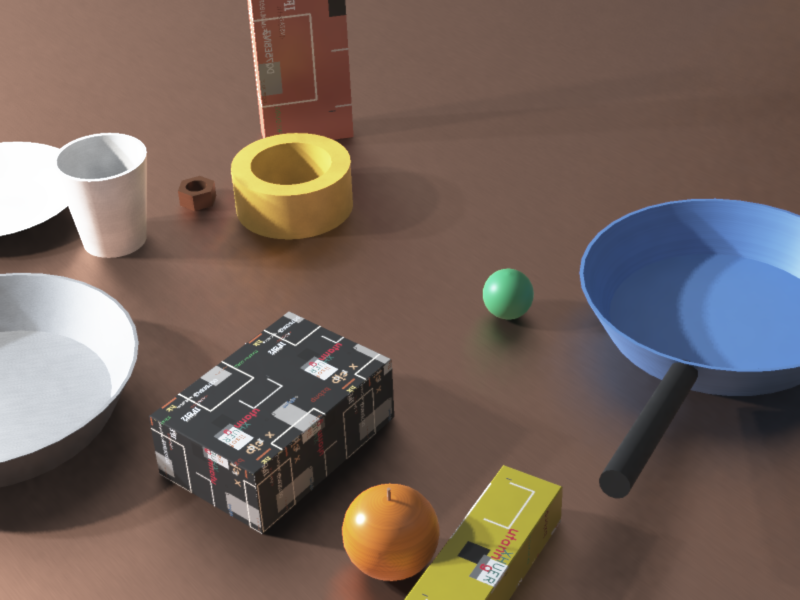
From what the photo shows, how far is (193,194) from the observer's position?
132.9 centimetres

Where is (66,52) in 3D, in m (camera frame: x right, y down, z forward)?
(-0.385, -0.286, 1.615)

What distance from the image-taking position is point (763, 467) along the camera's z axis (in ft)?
3.391

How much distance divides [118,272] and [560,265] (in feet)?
1.302

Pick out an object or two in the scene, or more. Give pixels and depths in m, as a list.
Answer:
- nut (197, 193): 1.330 m
- box (273, 419): 1.005 m

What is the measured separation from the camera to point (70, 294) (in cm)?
117.5

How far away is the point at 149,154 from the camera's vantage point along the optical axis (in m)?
1.425

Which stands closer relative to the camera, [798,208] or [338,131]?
[798,208]

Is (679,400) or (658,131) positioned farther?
(658,131)

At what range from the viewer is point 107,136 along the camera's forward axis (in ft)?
4.197

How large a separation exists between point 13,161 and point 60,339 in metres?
0.297

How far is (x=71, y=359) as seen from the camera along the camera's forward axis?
1.155 meters

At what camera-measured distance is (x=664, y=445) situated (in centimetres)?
105.6

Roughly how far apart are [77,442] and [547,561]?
1.182 ft

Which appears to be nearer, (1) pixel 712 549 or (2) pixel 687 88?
(1) pixel 712 549

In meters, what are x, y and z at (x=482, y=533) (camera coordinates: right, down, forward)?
(0.056, 0.157, 0.941)

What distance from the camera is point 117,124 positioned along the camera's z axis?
1476 mm

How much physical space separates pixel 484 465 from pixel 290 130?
19.95 inches
